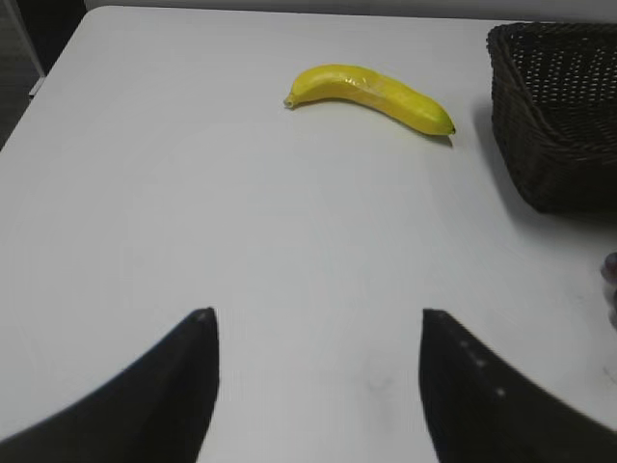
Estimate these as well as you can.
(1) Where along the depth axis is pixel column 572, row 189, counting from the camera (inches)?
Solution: about 16.6 inches
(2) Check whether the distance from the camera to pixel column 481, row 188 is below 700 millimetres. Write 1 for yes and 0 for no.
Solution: 1
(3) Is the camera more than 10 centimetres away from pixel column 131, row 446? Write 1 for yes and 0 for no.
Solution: 0
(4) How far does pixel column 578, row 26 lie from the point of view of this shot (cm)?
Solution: about 51.8 centimetres
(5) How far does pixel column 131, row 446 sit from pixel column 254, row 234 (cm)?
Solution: about 39.0 centimetres
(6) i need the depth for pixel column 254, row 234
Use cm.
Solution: about 45.6 centimetres
